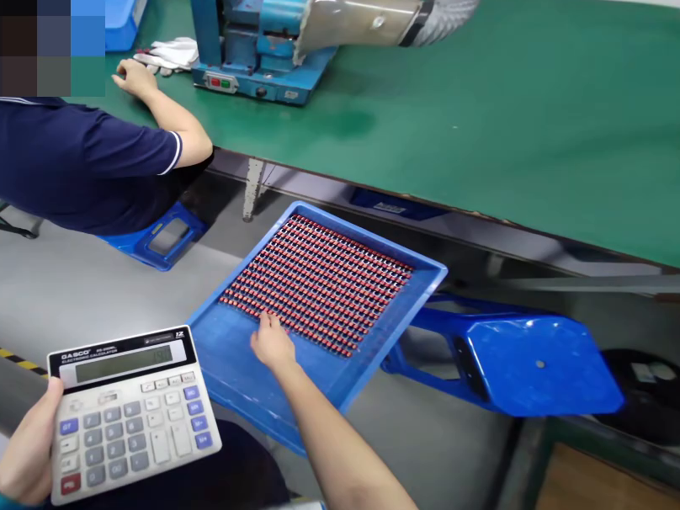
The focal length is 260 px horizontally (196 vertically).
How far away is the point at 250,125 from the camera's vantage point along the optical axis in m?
0.613

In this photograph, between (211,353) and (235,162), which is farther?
(235,162)

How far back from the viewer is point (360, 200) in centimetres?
124.3

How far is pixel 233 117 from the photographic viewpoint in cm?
58.6

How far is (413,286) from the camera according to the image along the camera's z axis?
2.491 ft

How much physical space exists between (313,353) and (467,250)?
1091 millimetres

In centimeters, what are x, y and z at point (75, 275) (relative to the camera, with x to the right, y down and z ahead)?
(-120.1, 16.3, 90.3)

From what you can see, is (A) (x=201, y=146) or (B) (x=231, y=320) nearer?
(A) (x=201, y=146)

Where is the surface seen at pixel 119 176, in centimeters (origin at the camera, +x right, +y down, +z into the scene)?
(-36.4, -18.4, 34.8)

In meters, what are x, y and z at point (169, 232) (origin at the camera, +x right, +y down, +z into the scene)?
(-0.750, -0.131, 1.061)

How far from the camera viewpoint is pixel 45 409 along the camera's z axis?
0.600 feet

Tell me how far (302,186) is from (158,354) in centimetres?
105.2

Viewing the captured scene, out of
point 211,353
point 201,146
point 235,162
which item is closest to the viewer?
point 201,146

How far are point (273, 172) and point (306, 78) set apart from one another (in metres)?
0.625

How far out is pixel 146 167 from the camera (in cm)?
37.4

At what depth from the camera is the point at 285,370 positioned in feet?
1.414

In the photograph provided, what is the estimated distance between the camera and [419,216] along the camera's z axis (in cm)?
132.6

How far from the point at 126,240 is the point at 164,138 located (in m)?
0.517

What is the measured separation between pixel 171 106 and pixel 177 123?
0.200 ft

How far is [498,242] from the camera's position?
143.8cm

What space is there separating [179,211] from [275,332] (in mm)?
630

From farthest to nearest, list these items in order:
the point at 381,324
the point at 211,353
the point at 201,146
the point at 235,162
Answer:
1. the point at 235,162
2. the point at 381,324
3. the point at 211,353
4. the point at 201,146

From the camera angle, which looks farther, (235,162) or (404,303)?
(235,162)
